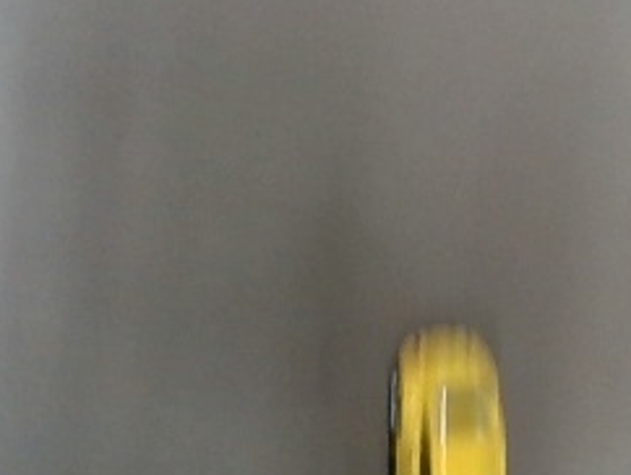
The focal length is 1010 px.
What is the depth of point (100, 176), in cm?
40.0
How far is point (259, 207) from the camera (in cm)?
42.0
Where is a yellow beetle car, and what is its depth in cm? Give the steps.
Position in the image: (444, 384)
Opposite edges: (389, 468), (504, 468)
Apparent size = 504 − 389 = 115 px
Physical size ≈ 5.0 cm
Distance = focal length × physical size ÷ apparent size = 1010 × 5.0 ÷ 115 = 43.9 cm
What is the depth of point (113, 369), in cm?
40.7
